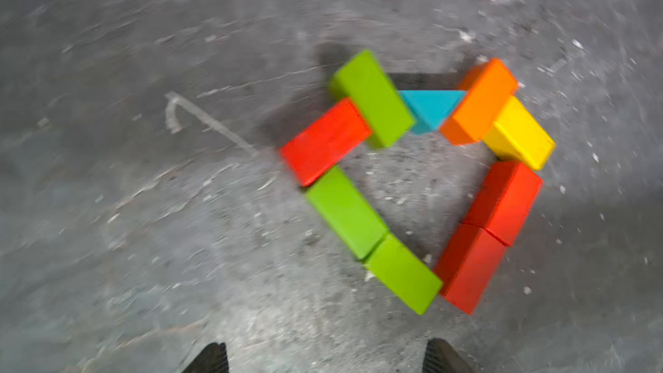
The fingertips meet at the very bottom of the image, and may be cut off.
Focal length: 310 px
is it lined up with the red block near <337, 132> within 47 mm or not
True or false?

true

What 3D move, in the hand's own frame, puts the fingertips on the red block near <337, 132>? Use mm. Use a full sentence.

Measured from the fingertips in the end effector's frame, the red block near <337, 132> lies 8 mm to the right, 28 mm up and 138 mm forward.

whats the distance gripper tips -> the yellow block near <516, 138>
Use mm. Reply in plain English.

Distance from the fingertips to the yellow block near <516, 138>: 231 mm.

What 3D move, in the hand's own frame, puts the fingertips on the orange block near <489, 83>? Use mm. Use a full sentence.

The move that takes the tool tip to the orange block near <489, 83>, in its own frame, is 125 mm to the right, 52 mm up and 182 mm forward.

